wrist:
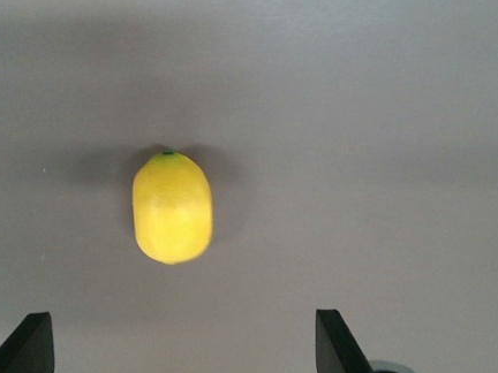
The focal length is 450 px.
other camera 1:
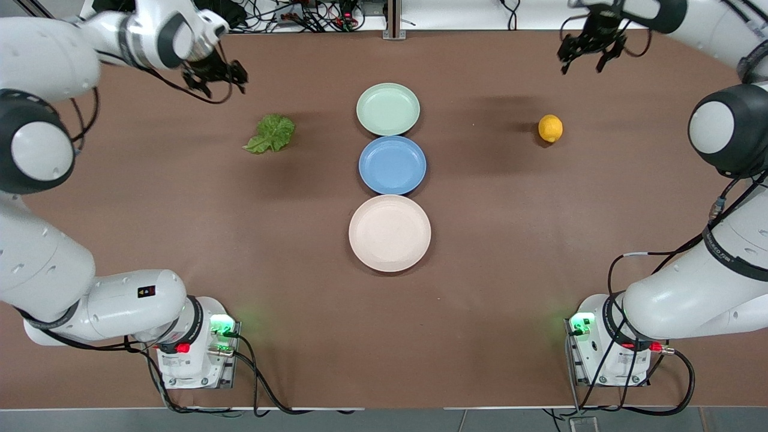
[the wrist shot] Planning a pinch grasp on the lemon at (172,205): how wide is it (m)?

0.058

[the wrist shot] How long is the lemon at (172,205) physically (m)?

0.086

